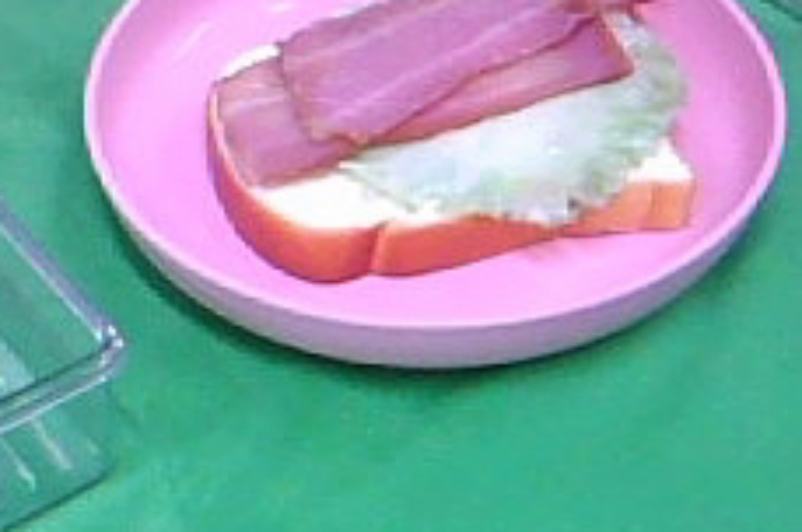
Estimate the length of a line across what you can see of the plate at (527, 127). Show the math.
True span: about 20.7 cm
Opposite edges: (85, 127), (782, 127)
Span in the image = 782 - 85 = 697 px
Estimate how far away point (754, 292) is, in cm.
50.8
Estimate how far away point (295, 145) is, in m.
0.510
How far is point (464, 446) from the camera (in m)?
0.471
